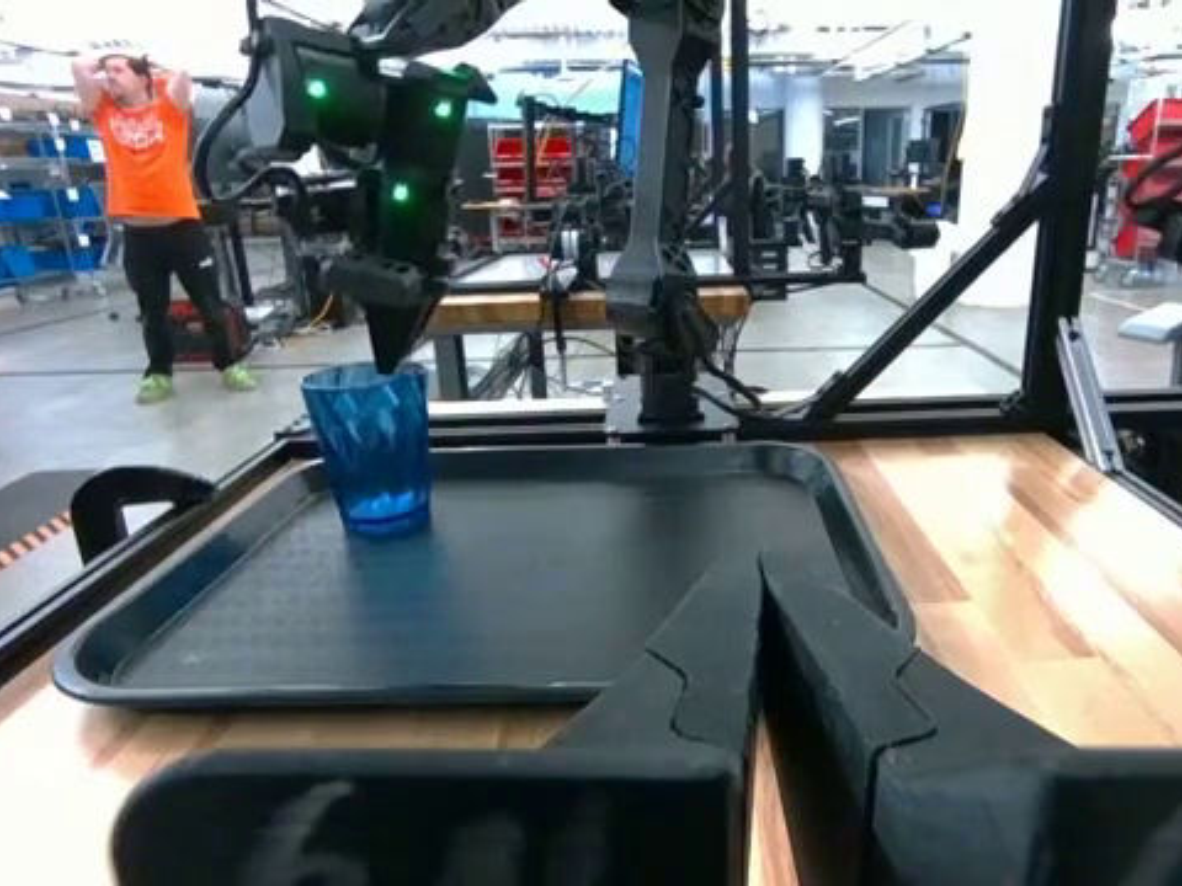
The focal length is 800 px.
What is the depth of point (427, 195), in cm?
53.4
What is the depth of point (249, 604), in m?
0.503
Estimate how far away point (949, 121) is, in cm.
472.7
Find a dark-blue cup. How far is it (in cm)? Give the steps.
Pixel: (365, 404)
Edge pixels: (363, 364), (368, 534)
Apparent size = √((368 − 363)² + (534 − 364)²) = 170 px
Actual size ≈ 12.8 cm
Distance from the camera = focal length × actual size / apparent size = 800 × 12.8 / 170 = 60.2 cm
